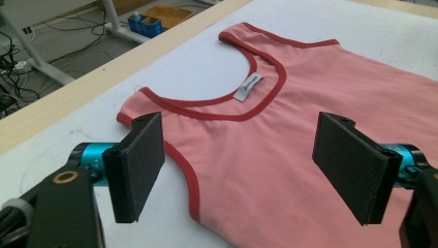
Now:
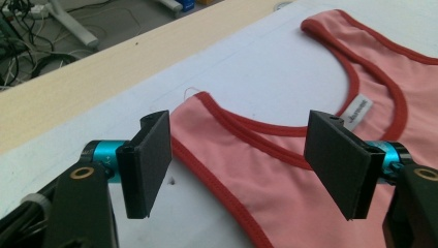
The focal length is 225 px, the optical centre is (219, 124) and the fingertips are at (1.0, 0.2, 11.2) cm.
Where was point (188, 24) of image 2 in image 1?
[142, 50]
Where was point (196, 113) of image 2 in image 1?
[139, 99]
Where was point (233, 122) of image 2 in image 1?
[167, 102]
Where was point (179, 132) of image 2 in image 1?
[130, 113]
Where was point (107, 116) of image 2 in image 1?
[85, 114]
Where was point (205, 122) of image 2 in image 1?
[146, 104]
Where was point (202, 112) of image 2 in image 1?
[143, 98]
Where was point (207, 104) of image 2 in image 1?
[146, 94]
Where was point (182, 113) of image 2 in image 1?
[131, 101]
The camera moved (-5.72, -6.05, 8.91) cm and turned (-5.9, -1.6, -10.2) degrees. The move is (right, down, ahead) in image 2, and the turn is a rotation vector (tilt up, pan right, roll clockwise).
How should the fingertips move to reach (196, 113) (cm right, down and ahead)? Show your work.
Same point in image 1: (139, 99)
Lens distortion: small
Corrected for the turn = (139, 99) rotated by (5.9, 1.6, 10.2) degrees = (152, 62)
Parallax in y = 62 − 113 = -51 px
Pixels from centre = 62 − 124 = -62 px
Depth = (focal length × move down − pixels from centre × move ahead) ÷ parallax = (225 × (-6.05) − (-62) × 8.91) ÷ (-51) = (-1361.25 − (-552.42)) ÷ (-51) = -808.83 ÷ (-51) = 15.9 cm
Right of the camera = (x − centre x) × depth ÷ focal length = (196 − 219) × 15.9 ÷ 225 = -1.6 cm
Down from the camera = (y − centre y) × depth ÷ focal length = (113 − 124) × 15.9 ÷ 225 = -0.8 cm
From the fingertips = (right, down, depth) − fingertips = (-1.6, -0.8, 15.9) − (1.0, 0.2, 11.2) = (-2.6, -1.0, 4.7) cm
If I closed now, would that point be between the fingertips? no
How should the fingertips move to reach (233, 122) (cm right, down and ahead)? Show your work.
Same point in image 1: (167, 102)
Lens distortion: small
Corrected for the turn = (167, 102) rotated by (5.9, 1.6, 10.2) degrees = (180, 70)
Parallax in x = 180 − 233 = -53 px
Pixels from centre = 180 − 219 = -39 px
Depth = (focal length × move right − pixels from centre × move ahead) ÷ parallax = (225 × (-5.72) − (-39) × 8.91) ÷ (-53) = (-1287 − (-347.49)) ÷ (-53) = -939.51 ÷ (-53) = 17.7 cm
Right of the camera = (x − centre x) × depth ÷ focal length = (233 − 219) × 17.7 ÷ 225 = 1.1 cm
Down from the camera = (y − centre y) × depth ÷ focal length = (122 − 124) × 17.7 ÷ 225 = -0.2 cm
From the fingertips = (right, down, depth) − fingertips = (1.1, -0.2, 17.7) − (1.0, 0.2, 11.2) = (0.1, -0.4, 6.5) cm
If I closed now, would that point be between the fingertips? no
